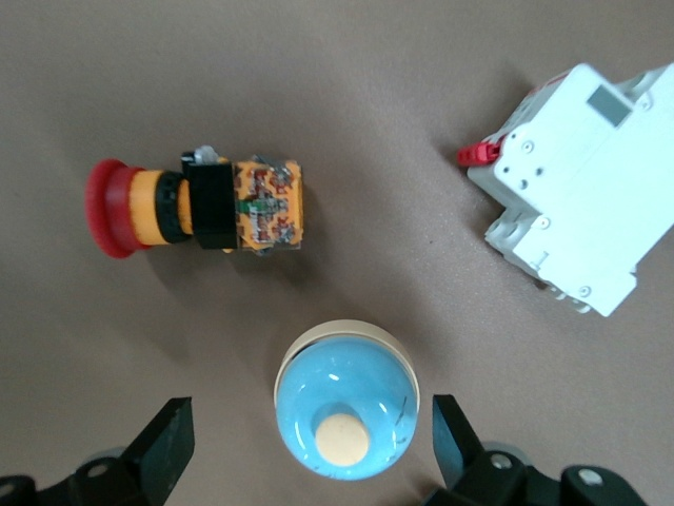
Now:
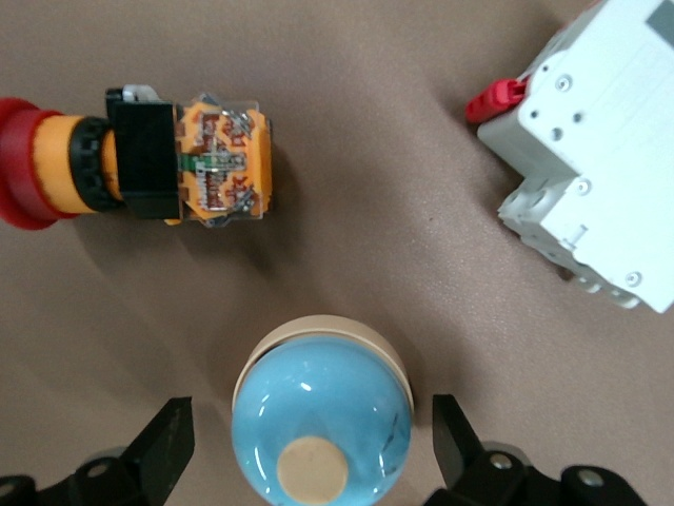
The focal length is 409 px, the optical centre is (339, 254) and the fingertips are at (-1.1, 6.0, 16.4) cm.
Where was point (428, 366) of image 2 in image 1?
[429, 358]
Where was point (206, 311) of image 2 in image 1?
[252, 318]
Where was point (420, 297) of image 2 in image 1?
[423, 304]
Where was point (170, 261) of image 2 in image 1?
[222, 279]
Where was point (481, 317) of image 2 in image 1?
[473, 320]
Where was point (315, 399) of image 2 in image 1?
[342, 386]
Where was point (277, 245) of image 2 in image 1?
[308, 265]
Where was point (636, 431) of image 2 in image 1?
[601, 410]
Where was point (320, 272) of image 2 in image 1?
[343, 285]
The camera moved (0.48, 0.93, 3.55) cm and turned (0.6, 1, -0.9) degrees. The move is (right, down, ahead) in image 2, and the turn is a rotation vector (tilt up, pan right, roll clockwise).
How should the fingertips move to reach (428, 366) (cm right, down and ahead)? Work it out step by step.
Same point in image 1: (429, 358)
Lens distortion: small
Corrected for the turn = (429, 358) rotated by (-0.6, -1, 0.9) degrees = (420, 364)
Shift in x = 420 − 428 = -8 px, too small to triangulate
Depth by eye ≈ 15.0 cm
Right of the camera = (x − centre x) × depth ÷ focal length = (428 − 339) × 15.0 ÷ 409 = 3.3 cm
Down from the camera = (y − centre y) × depth ÷ focal length = (366 − 254) × 15.0 ÷ 409 = 4.1 cm
Offset = (right, down, depth) − fingertips = (3.3, 4.1, 15.0) − (-1.1, 6.0, 16.4) = (4.4, -1.9, -1.4) cm
Between the fingers? no
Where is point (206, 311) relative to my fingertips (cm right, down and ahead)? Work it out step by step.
Same point in image 1: (252, 318)
Lens distortion: small
Corrected for the turn = (252, 318) rotated by (-0.6, -1, 0.9) degrees = (243, 321)
Shift in x = 243 − 206 = 37 px
Pixels from centre = 243 − 339 = -96 px
Depth = (focal length × move right − pixels from centre × move ahead) ÷ shift = (409 × 0.48 − (-96) × 3.55) ÷ 37 = (196.32 − (-340.8)) ÷ 37 = 537.12 ÷ 37 = 14.5 cm
Right of the camera = (x − centre x) × depth ÷ focal length = (206 − 339) × 14.5 ÷ 409 = -4.7 cm
Down from the camera = (y − centre y) × depth ÷ focal length = (311 − 254) × 14.5 ÷ 409 = 2.0 cm
Offset = (right, down, depth) − fingertips = (-4.7, 2.0, 14.5) − (-1.1, 6.0, 16.4) = (-3.6, -4.0, -1.9) cm
Between the fingers? no
